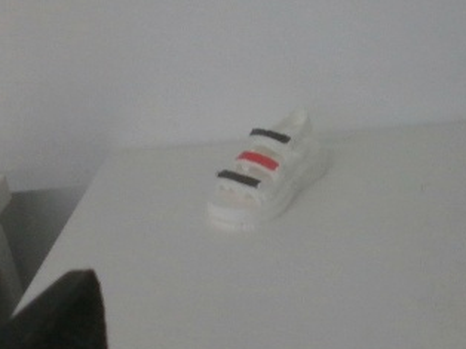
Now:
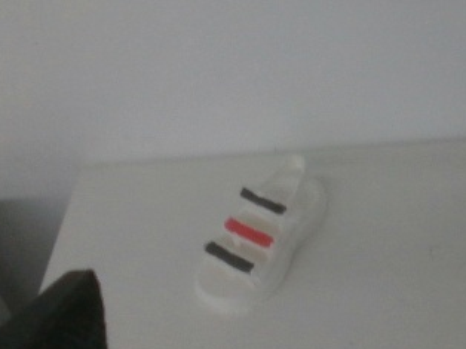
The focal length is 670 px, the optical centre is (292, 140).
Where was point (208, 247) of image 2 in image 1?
[220, 173]
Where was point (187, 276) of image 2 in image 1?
[199, 211]
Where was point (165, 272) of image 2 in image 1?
[179, 209]
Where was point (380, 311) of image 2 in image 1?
[377, 220]
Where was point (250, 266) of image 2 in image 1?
[257, 182]
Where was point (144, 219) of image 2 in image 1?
[162, 181]
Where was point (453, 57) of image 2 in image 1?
[438, 37]
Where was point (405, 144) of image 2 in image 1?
[402, 127]
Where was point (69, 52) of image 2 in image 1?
[106, 35]
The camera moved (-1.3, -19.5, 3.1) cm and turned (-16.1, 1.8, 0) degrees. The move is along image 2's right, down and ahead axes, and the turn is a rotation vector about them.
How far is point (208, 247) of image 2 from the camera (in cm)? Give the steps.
In image 1: (220, 173)
Lens distortion: small
With the camera's turn undone = (220, 173) rotated by (16.1, -1.8, 0) degrees = (196, -18)
Disparity in y = -18 - 247 = -265 px
Pixels from centre = -18 - 140 = -158 px
Depth = (focal length × move down - pixels from centre × move ahead) / disparity = (670 × (-19.5) - (-158) × 3.1) / (-265) = (-13065 - (-489.8)) / (-265) = -12575.2 / (-265) = 47.5 cm
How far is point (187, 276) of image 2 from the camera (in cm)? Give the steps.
In image 1: (199, 211)
Lens distortion: small
With the camera's turn undone = (199, 211) rotated by (16.1, -1.8, 0) degrees = (176, 21)
Disparity in y = 21 - 276 = -255 px
Pixels from centre = 21 - 140 = -119 px
Depth = (focal length × move down - pixels from centre × move ahead) / disparity = (670 × (-19.5) - (-119) × 3.1) / (-255) = (-13065 - (-368.9)) / (-255) = -12696.1 / (-255) = 49.8 cm
